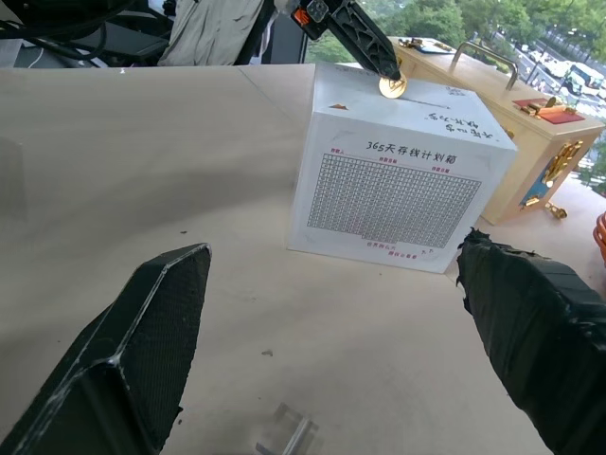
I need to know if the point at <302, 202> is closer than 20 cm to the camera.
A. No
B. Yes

A. No

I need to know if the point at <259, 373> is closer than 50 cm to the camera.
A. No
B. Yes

B. Yes

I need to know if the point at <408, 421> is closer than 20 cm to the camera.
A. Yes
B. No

B. No

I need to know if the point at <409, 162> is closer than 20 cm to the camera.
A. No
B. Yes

A. No

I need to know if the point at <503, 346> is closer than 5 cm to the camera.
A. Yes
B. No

B. No

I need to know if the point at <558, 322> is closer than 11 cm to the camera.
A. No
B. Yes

B. Yes

